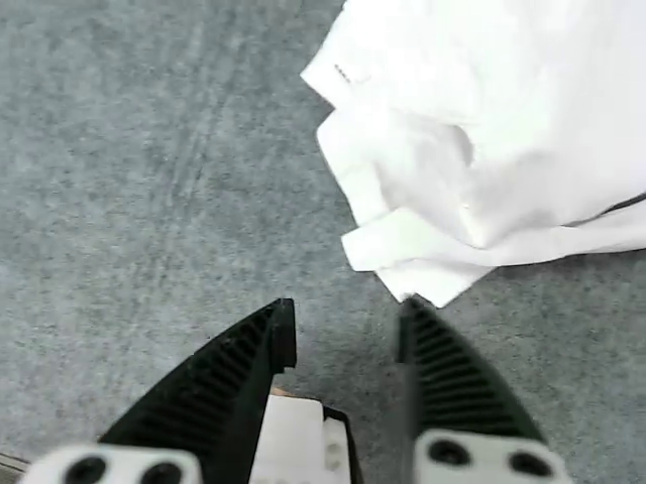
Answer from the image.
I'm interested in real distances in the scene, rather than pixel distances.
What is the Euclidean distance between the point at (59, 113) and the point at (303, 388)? approx. 17.7 cm
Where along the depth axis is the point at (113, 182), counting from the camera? approx. 21.3 cm
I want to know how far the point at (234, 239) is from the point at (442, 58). approx. 12.4 cm
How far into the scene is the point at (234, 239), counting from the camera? approx. 22.2 cm
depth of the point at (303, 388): approx. 24.4 cm
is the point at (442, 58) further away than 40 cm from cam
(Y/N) N
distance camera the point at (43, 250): approx. 22.2 cm
